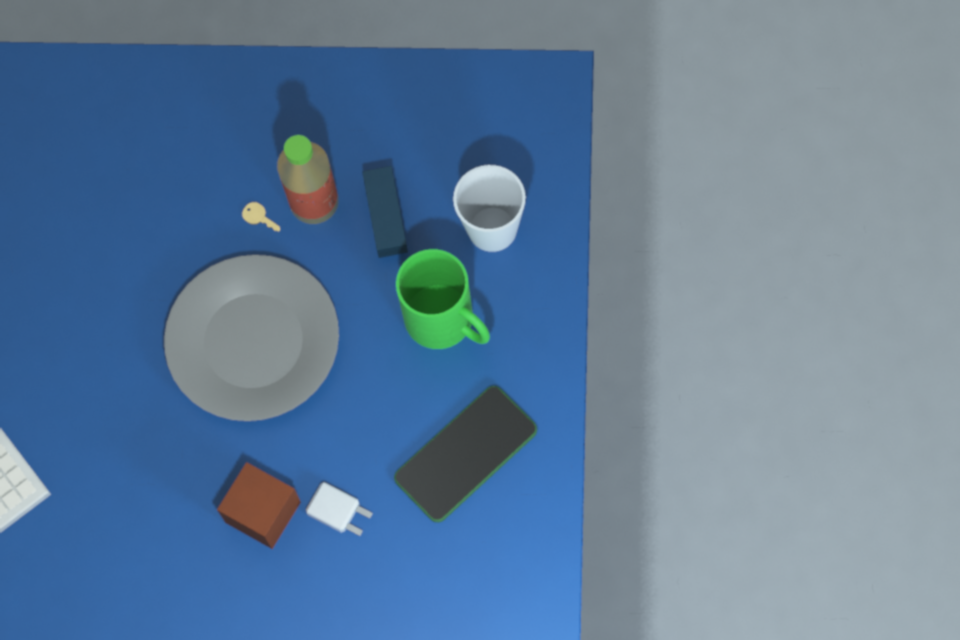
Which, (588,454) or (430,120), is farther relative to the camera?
(588,454)

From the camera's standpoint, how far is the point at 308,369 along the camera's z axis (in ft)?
7.792

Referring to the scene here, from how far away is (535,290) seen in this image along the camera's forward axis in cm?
240.6

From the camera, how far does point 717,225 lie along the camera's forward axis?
320.0 centimetres

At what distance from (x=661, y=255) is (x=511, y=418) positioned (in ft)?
2.939

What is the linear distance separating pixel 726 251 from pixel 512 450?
944mm

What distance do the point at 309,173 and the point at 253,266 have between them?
0.147m

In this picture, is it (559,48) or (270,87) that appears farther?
(559,48)

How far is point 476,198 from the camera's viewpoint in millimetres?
2409

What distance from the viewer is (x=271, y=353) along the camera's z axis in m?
2.391

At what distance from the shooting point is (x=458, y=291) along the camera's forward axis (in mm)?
2405

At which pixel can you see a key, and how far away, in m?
(257, 216), 2.448 m

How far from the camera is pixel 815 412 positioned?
3097 mm

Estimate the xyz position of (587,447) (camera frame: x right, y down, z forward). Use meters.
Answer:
(0.156, 0.186, 3.094)

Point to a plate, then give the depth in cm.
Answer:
(251, 338), 239.8 cm

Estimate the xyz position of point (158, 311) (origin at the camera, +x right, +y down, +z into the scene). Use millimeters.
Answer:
(-366, -10, 2418)

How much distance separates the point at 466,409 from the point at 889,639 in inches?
36.60

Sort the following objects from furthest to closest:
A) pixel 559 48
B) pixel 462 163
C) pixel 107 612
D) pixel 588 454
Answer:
pixel 559 48, pixel 588 454, pixel 462 163, pixel 107 612

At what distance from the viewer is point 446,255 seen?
2311 millimetres
